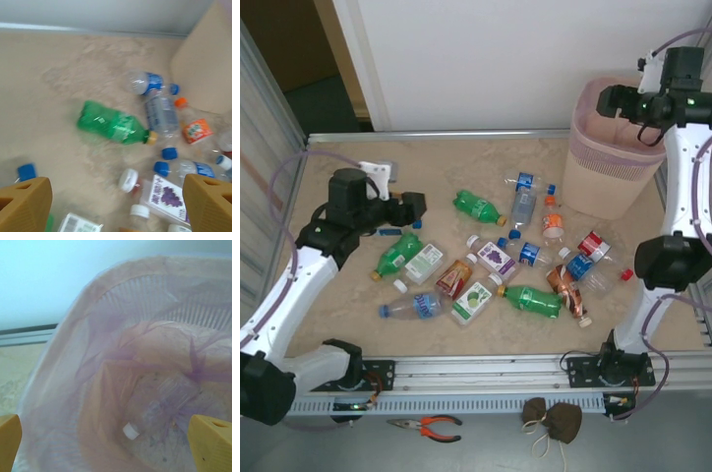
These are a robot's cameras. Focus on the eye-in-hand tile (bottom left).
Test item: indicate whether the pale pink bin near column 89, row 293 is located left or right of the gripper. I'd say left.
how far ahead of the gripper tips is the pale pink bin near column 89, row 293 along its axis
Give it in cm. Approx. 13.7 cm.
